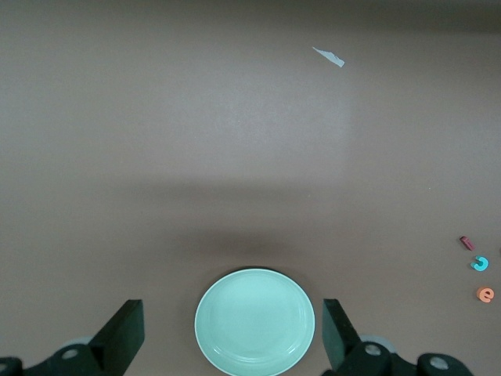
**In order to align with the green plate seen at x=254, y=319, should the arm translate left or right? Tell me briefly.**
Right, that's it.

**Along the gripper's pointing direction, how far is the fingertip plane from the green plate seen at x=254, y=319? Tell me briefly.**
Estimated 33.8 cm.

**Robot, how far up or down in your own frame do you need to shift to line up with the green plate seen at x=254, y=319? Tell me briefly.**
18.8 cm down in the wrist view.

